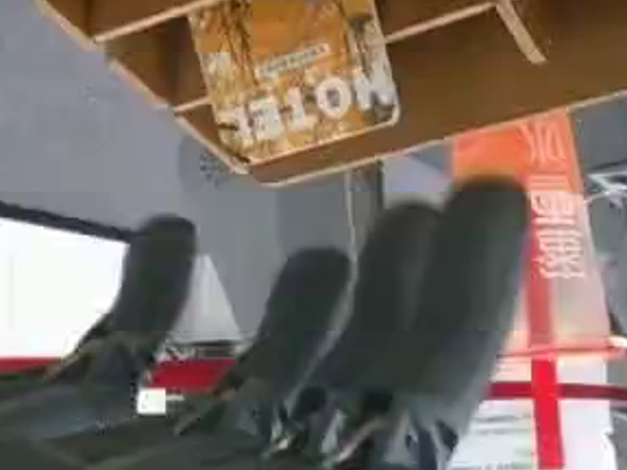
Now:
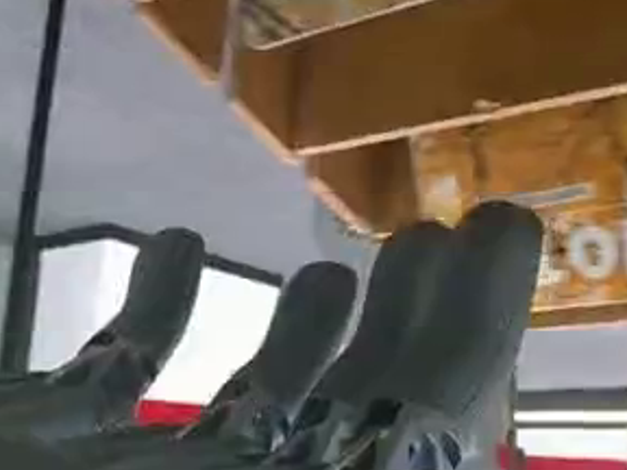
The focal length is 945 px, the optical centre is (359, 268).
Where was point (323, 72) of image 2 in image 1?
out of view
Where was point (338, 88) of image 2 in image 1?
out of view
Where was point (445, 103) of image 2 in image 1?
out of view
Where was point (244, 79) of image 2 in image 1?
out of view
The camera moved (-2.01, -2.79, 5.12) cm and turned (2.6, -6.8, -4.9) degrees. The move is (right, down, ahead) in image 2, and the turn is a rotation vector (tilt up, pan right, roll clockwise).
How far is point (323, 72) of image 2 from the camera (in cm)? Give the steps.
Match in image 1: out of view, so can't triangulate
Depth by eye ≈ 19.5 cm
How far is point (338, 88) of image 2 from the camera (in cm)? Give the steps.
Match in image 1: out of view, so can't triangulate
Depth by eye ≈ 19.1 cm
